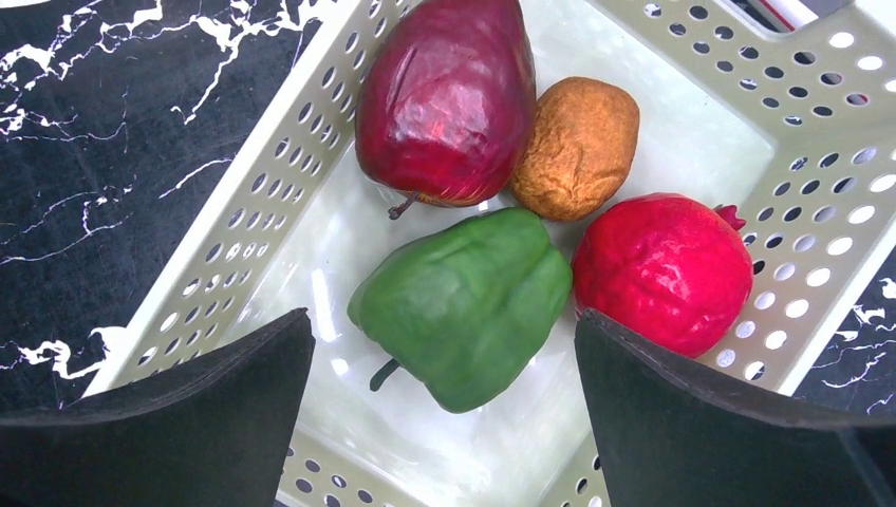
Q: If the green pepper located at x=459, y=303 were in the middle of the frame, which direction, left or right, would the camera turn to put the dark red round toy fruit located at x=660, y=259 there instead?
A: right
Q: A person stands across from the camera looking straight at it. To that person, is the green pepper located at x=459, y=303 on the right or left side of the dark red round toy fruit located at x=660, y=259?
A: right
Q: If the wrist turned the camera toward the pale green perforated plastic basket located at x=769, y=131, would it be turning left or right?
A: right
